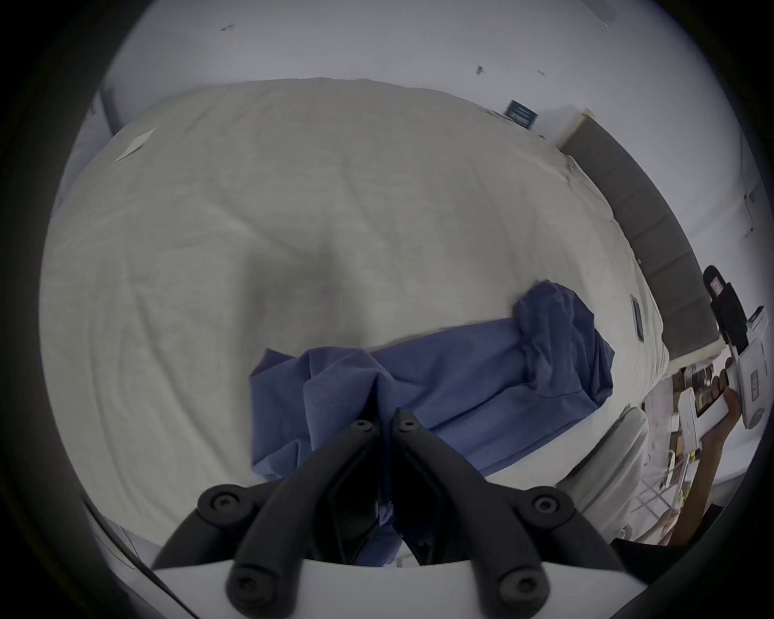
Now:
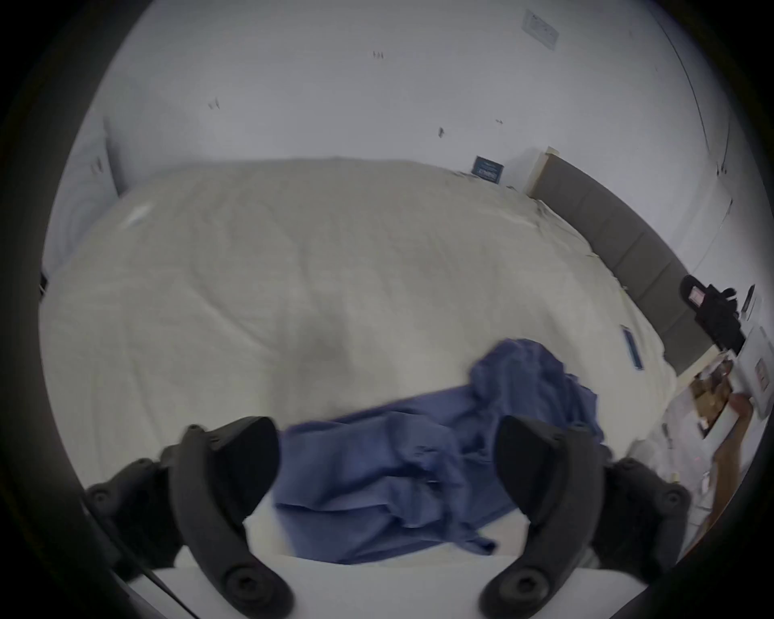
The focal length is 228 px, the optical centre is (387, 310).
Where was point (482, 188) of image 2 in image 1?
[516, 131]
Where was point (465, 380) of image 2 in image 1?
[510, 313]
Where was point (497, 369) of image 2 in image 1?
[539, 308]
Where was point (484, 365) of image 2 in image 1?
[526, 301]
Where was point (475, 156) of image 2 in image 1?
[510, 99]
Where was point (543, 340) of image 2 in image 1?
[574, 289]
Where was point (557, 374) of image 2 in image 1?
[587, 322]
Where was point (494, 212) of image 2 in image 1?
[528, 157]
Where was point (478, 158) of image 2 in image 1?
[513, 102]
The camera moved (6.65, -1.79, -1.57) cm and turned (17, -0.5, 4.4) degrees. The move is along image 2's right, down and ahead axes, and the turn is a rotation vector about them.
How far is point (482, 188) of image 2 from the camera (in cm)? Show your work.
Same point in image 1: (516, 131)
Lens distortion: too large to triangulate
Estimated depth ≈ 82.4 cm
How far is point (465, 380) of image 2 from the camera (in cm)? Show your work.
Same point in image 1: (510, 313)
Lens distortion: too large to triangulate
Estimated depth ≈ 27.9 cm
